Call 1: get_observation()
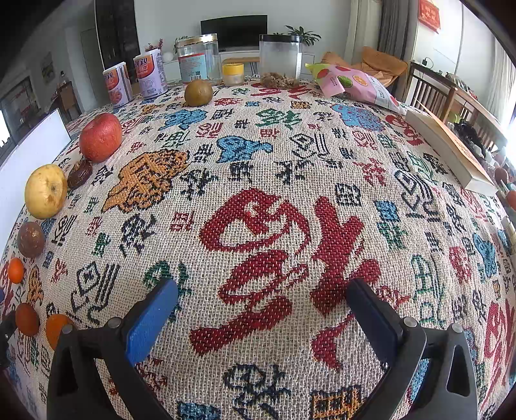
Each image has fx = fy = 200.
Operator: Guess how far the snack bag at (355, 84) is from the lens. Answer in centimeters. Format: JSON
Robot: {"estimate_cm": 26.5}
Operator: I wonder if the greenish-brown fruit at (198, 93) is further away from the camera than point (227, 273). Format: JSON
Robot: {"estimate": true}
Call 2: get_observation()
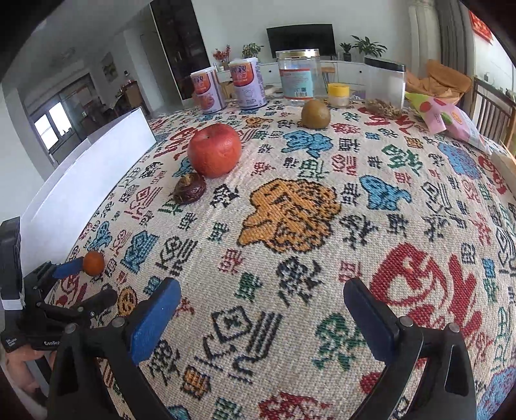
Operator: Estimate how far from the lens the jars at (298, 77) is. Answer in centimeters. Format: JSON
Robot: {"estimate_cm": 30.4}
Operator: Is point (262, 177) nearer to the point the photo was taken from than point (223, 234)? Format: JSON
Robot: {"estimate": false}
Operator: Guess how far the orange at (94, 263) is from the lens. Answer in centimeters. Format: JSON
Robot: {"estimate_cm": 16.5}
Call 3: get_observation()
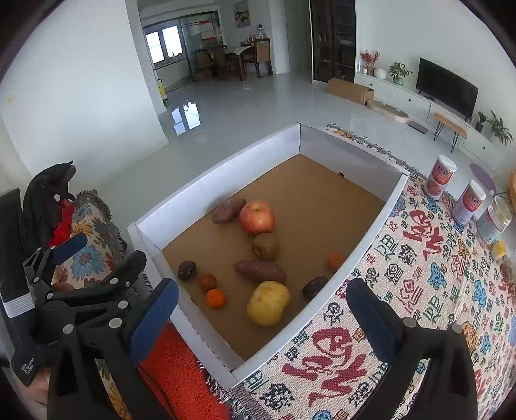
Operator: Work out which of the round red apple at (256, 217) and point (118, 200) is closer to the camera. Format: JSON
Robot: {"estimate": "round red apple at (256, 217)"}
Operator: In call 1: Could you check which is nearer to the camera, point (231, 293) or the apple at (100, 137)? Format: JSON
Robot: {"estimate": "point (231, 293)"}
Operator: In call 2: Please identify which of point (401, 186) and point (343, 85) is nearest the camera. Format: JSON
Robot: {"estimate": "point (401, 186)"}
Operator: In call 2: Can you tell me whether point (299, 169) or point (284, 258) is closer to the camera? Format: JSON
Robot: {"estimate": "point (284, 258)"}
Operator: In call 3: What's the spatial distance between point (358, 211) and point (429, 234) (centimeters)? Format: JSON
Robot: {"estimate_cm": 19.3}
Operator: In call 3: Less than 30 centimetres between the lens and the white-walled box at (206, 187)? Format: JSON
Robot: {"estimate": false}
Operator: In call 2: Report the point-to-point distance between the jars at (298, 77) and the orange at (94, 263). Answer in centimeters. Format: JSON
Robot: {"estimate_cm": 44.4}
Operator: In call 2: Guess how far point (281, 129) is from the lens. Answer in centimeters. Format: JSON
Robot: {"estimate_cm": 29.4}
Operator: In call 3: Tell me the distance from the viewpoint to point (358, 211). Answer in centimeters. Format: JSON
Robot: {"estimate_cm": 38.5}
